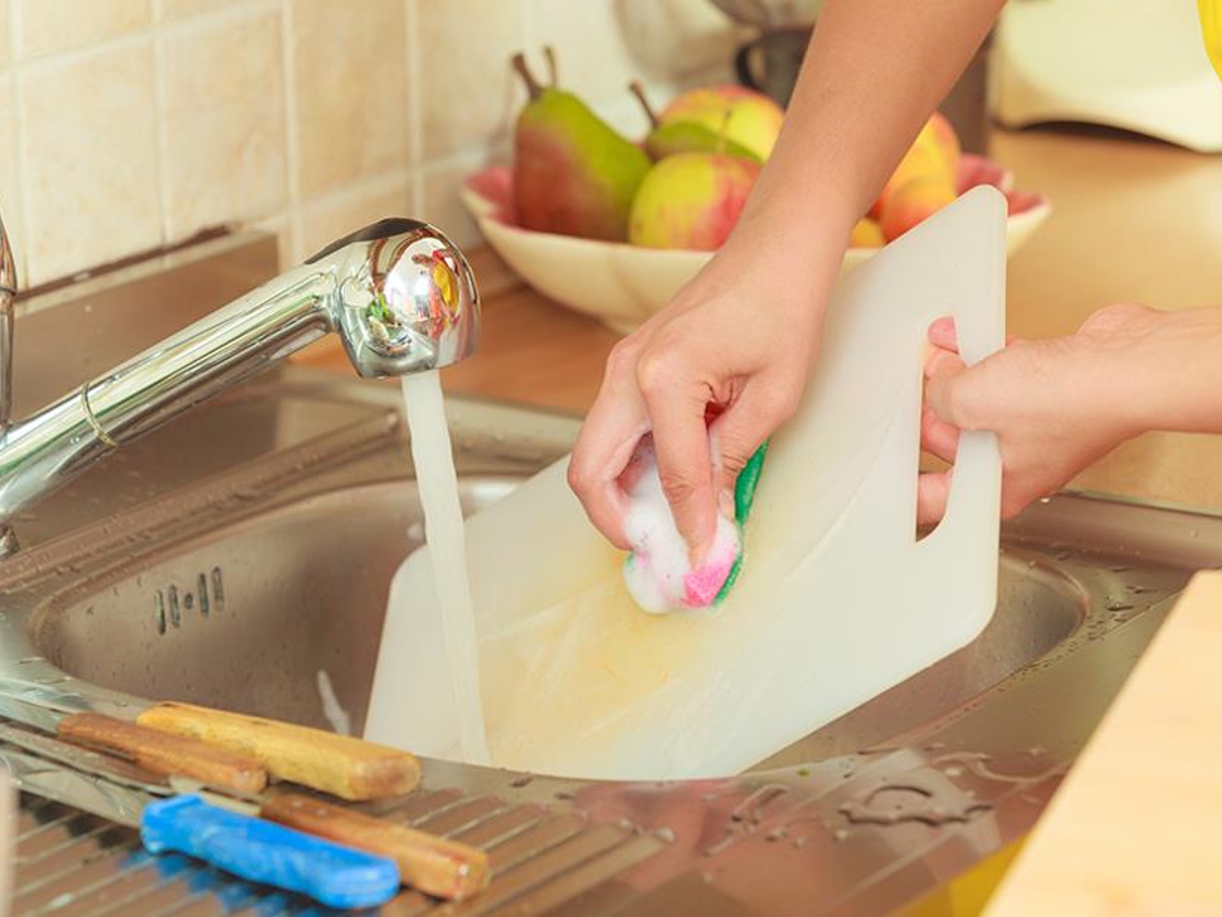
1. Tell me how far into the scene the white fruit bowl at pixel (659,271) sits, measured from the camera.
[A] 1.5 meters [B] 0.8 meters [C] 0.4 meters
A
2. Tell me the distance from the viewpoint to the green pear at pixel (571,165).
[A] 1.1 meters [B] 1.6 meters
B
3. What distance is the pink sponge at pixel (668,550) from the camera at?
[A] 1.3 meters [B] 0.7 meters [C] 2.5 meters
A
4. Give an estimate of the distance between the green pear at pixel (571,165) and the pink sponge at pixel (668,550).
[A] 0.3 meters [B] 0.6 meters
A
